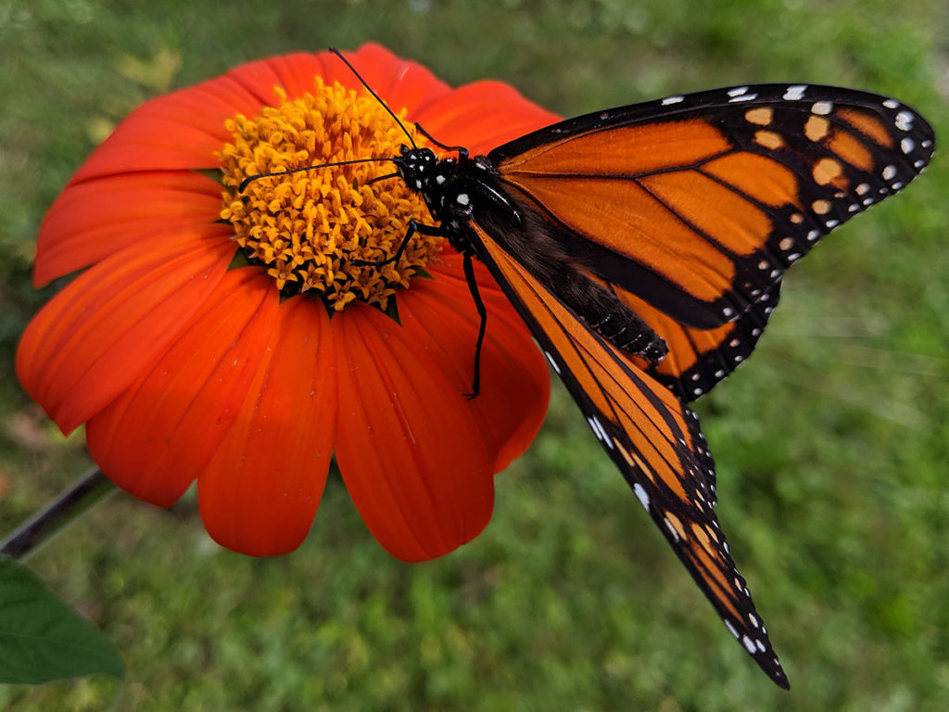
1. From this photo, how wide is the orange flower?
0.050 m
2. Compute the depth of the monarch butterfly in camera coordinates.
0.093 m
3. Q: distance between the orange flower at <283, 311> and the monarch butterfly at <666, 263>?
0.037 m
